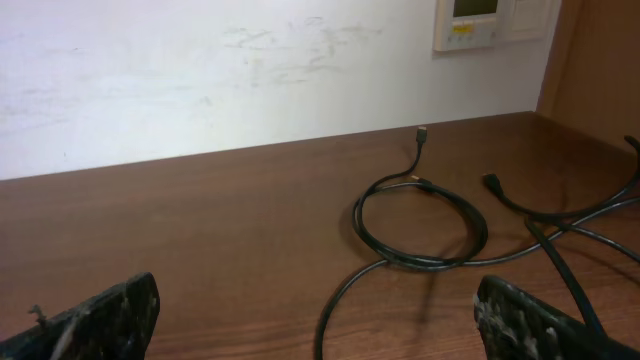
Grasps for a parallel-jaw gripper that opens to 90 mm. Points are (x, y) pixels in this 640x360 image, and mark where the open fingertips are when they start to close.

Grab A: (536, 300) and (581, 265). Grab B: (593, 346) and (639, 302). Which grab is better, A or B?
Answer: A

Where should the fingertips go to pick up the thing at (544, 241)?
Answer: [[515, 250], [596, 291]]

